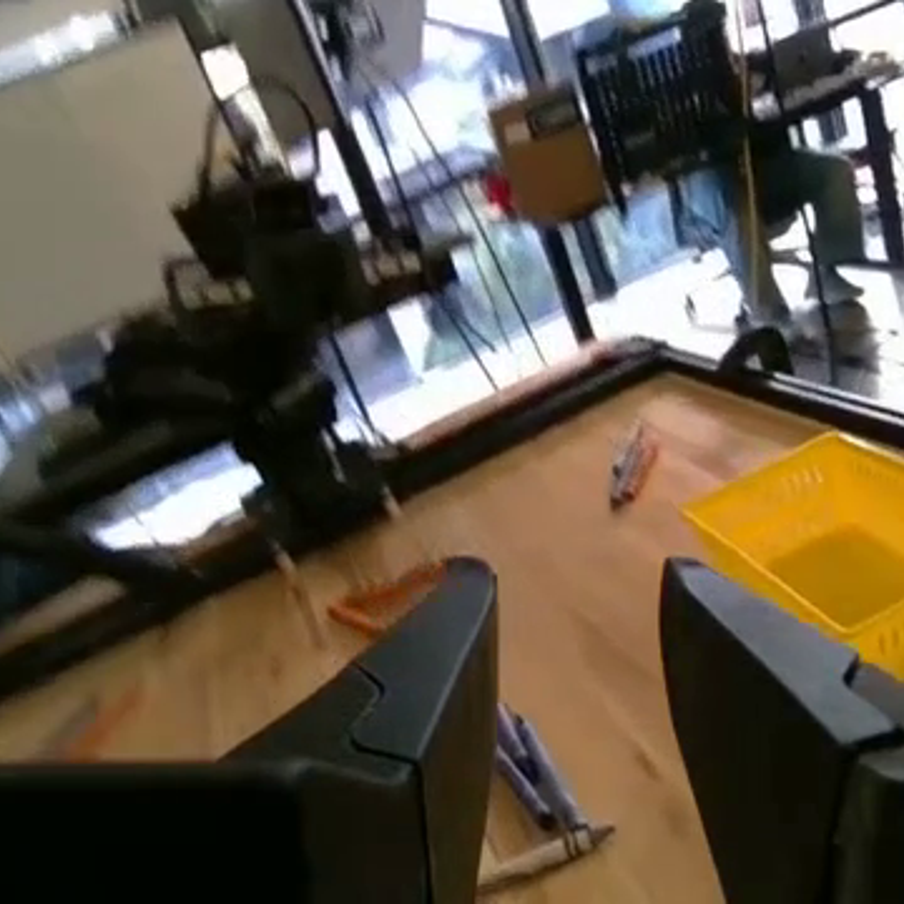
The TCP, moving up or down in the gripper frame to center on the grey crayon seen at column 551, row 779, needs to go 9 in down.
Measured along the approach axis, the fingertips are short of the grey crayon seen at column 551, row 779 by 9 in.
